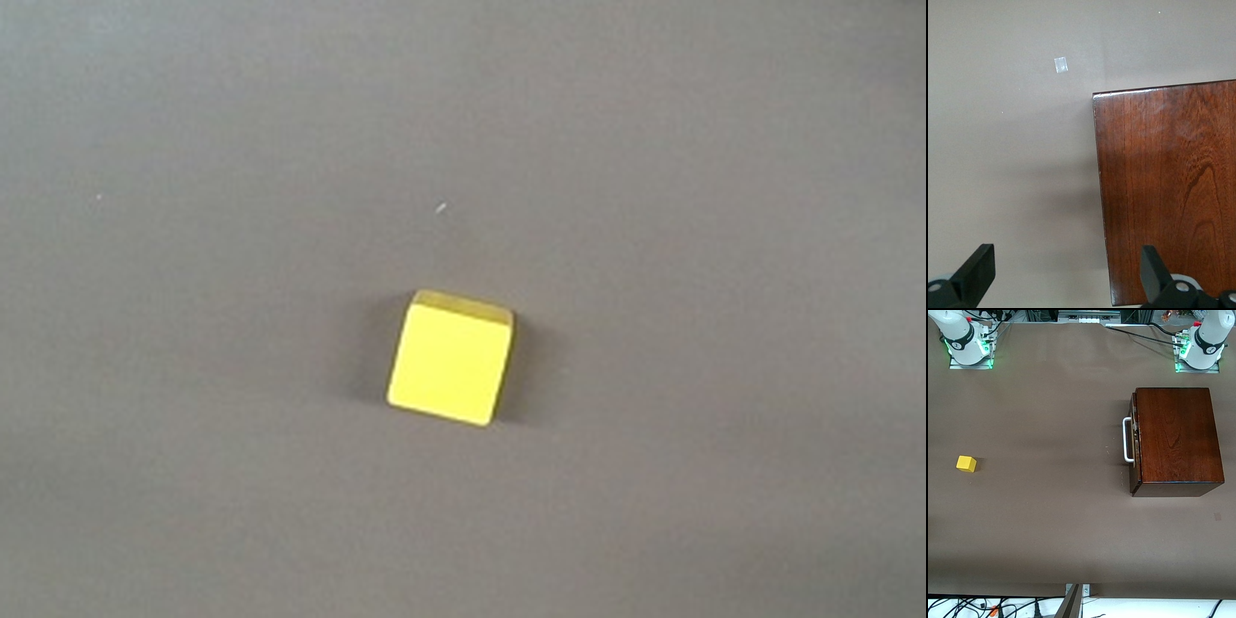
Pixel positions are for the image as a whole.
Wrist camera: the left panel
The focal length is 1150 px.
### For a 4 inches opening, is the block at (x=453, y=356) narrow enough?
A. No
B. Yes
B.

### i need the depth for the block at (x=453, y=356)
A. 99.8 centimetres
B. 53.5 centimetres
B.

